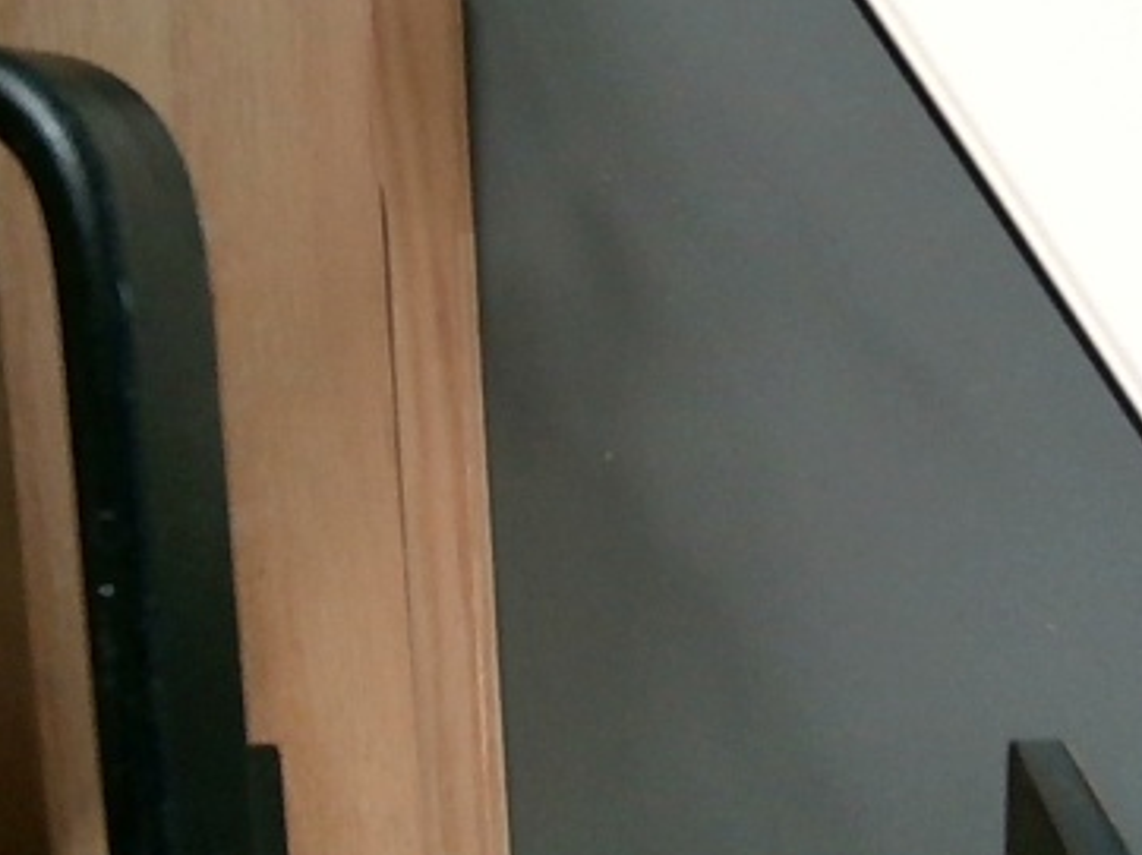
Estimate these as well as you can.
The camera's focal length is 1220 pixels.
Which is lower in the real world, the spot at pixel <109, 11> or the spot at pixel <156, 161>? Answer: The spot at pixel <109, 11>.
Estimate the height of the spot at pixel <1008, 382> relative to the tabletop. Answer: About 0.0 inches.
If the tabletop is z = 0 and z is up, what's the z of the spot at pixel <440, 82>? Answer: About 0.8 inches.
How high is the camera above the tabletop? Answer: About 14.3 inches.
